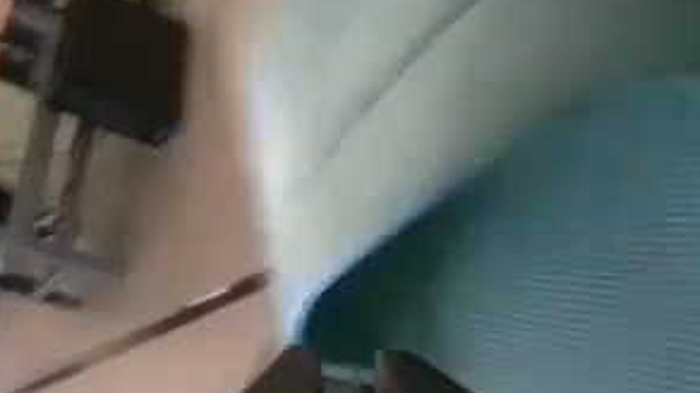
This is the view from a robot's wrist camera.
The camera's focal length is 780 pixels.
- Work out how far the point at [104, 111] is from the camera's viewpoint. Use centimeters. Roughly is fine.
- 321 centimeters from the camera.
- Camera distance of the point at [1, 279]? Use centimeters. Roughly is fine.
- 344 centimeters from the camera.
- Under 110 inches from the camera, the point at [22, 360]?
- No
